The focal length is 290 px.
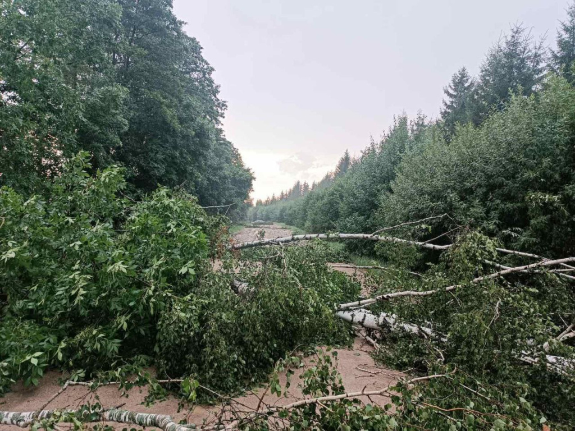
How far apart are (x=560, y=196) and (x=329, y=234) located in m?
4.35

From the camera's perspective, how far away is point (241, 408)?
2633 mm

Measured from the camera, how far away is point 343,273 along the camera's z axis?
16.8 feet

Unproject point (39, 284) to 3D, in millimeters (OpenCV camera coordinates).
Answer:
(-2630, 728, 3041)

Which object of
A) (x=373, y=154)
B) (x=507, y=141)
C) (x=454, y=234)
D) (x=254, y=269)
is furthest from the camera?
(x=373, y=154)

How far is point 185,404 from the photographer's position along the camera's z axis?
2738 mm

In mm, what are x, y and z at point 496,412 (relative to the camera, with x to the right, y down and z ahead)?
(1293, 1220, 1775)

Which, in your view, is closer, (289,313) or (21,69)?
(289,313)

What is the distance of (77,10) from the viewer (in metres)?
8.94

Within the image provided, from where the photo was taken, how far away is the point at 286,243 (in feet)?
16.3

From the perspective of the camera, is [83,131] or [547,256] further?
[83,131]

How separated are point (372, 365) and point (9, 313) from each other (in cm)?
420

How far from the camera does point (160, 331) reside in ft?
9.38

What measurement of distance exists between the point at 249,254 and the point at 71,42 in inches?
339

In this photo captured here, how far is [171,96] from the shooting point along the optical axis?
13977mm

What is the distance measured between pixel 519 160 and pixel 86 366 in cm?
865

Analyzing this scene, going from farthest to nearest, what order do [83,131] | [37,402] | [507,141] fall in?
[83,131] → [507,141] → [37,402]

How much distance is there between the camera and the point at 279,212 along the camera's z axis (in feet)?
203

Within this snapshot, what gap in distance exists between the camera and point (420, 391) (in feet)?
6.48

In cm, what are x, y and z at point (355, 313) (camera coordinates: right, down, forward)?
(107, 153, 449)

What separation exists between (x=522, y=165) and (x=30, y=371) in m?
9.15

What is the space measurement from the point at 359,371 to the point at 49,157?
9.71m

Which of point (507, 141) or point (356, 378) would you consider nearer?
point (356, 378)
